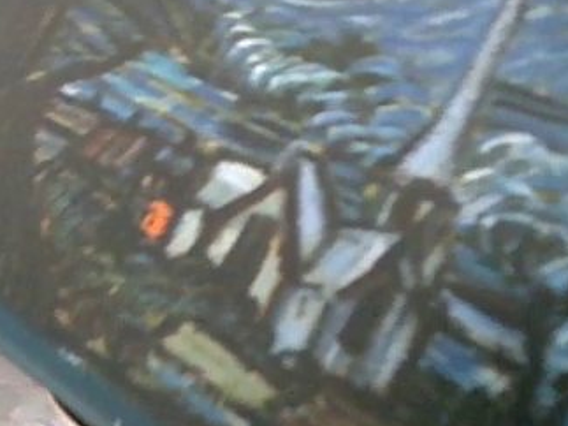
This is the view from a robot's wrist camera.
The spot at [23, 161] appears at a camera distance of 6.6 centimetres.
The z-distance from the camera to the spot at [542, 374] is 5.2 centimetres.
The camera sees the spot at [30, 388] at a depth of 24.5 centimetres.
